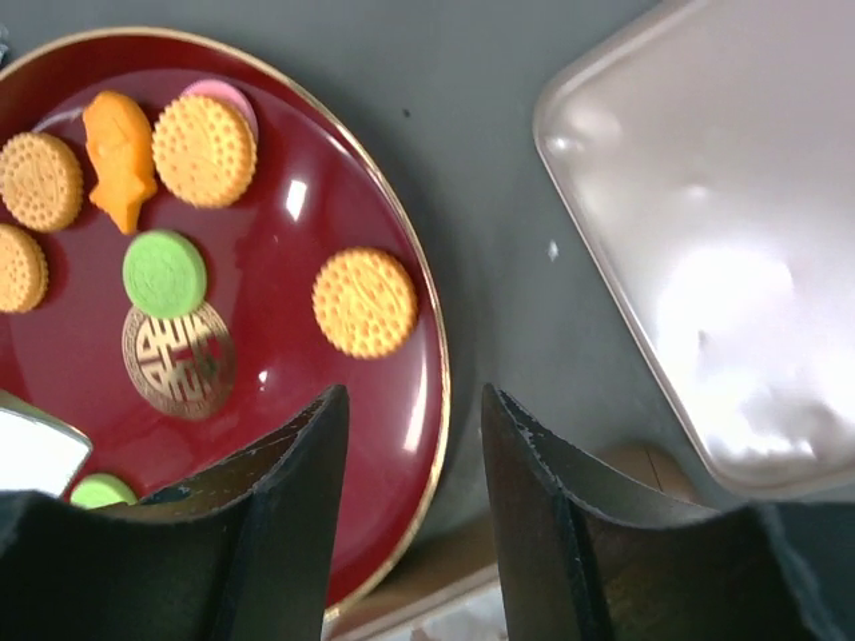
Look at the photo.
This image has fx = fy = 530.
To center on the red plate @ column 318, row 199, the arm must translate left.
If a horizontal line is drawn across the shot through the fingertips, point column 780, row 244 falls above it.
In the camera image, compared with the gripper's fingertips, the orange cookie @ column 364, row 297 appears higher.
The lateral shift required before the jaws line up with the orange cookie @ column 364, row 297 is 0.024 m left.
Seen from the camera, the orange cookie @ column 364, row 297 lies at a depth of 0.229 m.
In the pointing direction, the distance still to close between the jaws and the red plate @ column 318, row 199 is 0.115 m.
